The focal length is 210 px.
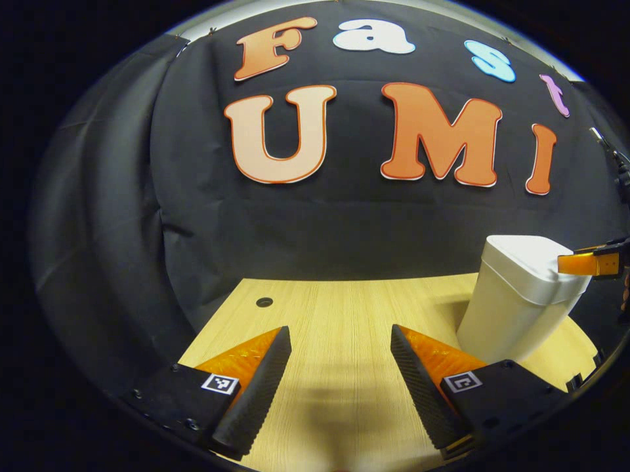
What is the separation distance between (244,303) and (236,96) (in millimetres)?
683

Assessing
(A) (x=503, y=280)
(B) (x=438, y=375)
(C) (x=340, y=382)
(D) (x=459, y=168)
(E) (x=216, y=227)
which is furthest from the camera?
(E) (x=216, y=227)

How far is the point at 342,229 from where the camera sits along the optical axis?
56.6 centimetres

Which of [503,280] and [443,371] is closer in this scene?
[443,371]

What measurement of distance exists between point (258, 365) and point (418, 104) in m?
0.603

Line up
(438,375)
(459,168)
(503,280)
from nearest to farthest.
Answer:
(438,375) < (503,280) < (459,168)

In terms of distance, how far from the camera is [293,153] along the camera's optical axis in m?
0.477

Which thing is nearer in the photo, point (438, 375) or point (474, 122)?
point (438, 375)

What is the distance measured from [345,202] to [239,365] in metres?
0.489

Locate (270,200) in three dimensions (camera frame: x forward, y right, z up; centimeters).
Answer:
(54.5, -12.1, 10.6)

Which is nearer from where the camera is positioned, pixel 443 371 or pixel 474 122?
pixel 443 371

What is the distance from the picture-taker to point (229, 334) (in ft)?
1.566

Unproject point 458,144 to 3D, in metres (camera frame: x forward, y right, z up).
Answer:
(0.410, 0.369, 0.282)

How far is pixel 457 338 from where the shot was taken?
388 mm

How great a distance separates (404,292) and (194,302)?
0.685 metres

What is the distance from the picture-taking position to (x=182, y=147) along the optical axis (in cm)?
43.2

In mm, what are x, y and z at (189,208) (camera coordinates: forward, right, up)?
(503, -347, 87)

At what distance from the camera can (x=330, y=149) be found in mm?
466

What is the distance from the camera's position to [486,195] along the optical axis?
0.461 metres

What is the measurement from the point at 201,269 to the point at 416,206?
66.5cm

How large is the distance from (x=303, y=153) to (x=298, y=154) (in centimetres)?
1.1

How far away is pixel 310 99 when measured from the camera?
1.331 feet

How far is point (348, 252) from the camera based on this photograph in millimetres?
598
